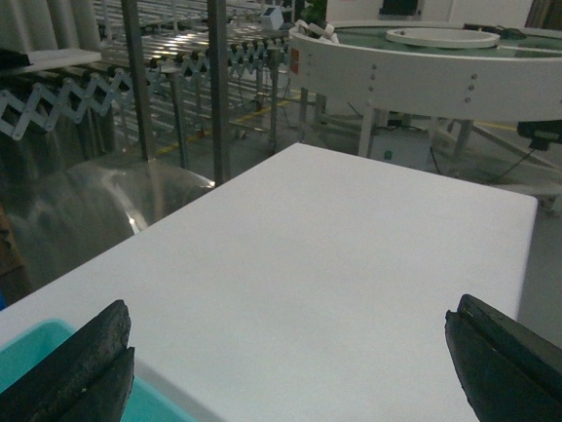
To grasp the blue box @ (15, 362), the jaws have to slide left.
In the pointing direction, the distance still to close between the jaws and the blue box @ (15, 362) is 12.4 centimeters.
